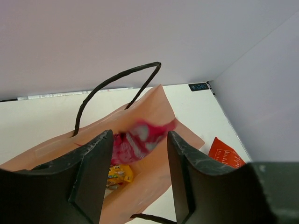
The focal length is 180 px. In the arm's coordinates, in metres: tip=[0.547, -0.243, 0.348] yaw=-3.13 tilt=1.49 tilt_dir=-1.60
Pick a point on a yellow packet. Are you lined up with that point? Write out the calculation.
Yellow packet: pixel (119, 175)
Spot straight below the gripper: (78, 196)
Error right in the image: about 0.075 m
Error up in the image: about 0.046 m
Image right, in the arm's axes = (cos(yaw), sin(yaw)) = (cos(-3.13), sin(-3.13)) = (-1.000, -0.012)
Image up, in the arm's axes = (-sin(yaw), cos(yaw)) = (0.012, -1.000)
Move = error right * image right + error up * image up = 0.075 * (-1.000, -0.012) + 0.046 * (0.012, -1.000) = (-0.074, -0.047) m
Target = tip + move = (0.547, -0.243) + (-0.074, -0.047) = (0.473, -0.290) m
Distance to move = sqrt((-0.074)^2 + (-0.047)^2) = 0.088 m
Lined up (within 0.02 m)? 0.088 >= 0.02, so no
